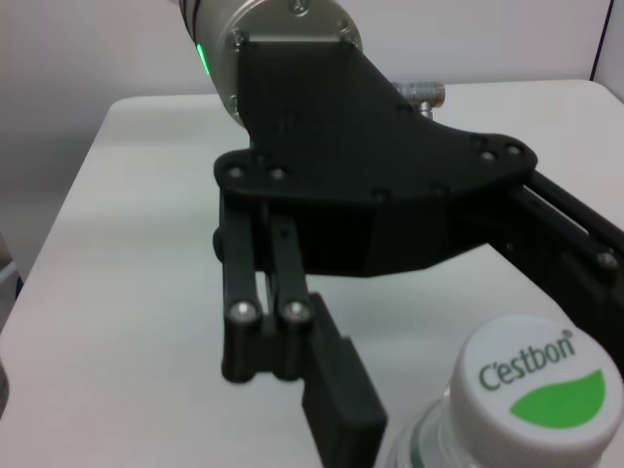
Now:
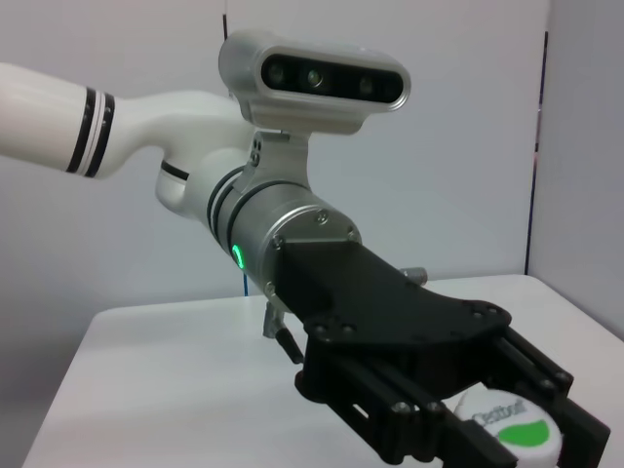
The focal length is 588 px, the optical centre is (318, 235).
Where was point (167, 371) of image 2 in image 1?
[184, 170]
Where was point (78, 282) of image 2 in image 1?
[91, 66]
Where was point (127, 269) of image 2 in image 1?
[142, 55]
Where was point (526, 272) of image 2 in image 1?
[591, 77]
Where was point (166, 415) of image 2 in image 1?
[181, 216]
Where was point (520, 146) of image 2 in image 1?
out of view
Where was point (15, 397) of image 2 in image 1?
[42, 182]
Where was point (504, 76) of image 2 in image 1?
out of view
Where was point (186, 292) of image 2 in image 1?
[207, 84]
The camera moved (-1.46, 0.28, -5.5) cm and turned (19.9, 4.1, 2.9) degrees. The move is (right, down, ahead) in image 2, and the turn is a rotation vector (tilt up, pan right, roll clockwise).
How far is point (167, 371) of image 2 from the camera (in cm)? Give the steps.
Same point in image 1: (184, 170)
Lens distortion: small
Without the rotation = (184, 170) rotated by (-19.9, -4.1, -2.9) degrees = (137, 386)
Disparity in x = 137 - 167 = -30 px
Pixels from centre = 137 - 318 = -181 px
Depth = (focal length × move right - pixels from centre × move ahead) / disparity = (588 × (-1.46) - (-181) × (-5.5)) / (-30) = (-858.48 - 995.5) / (-30) = -1853.98 / (-30) = 61.8 cm
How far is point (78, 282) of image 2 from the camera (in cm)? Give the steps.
Same point in image 1: (91, 66)
Lens distortion: small
Without the rotation = (91, 66) rotated by (-19.9, -4.1, -2.9) degrees = (47, 285)
Disparity in x = 47 - 78 = -31 px
Pixels from centre = 47 - 318 = -271 px
Depth = (focal length × move right - pixels from centre × move ahead) / disparity = (588 × (-1.46) - (-271) × (-5.5)) / (-31) = (-858.48 - 1490.5) / (-31) = -2348.98 / (-31) = 75.8 cm
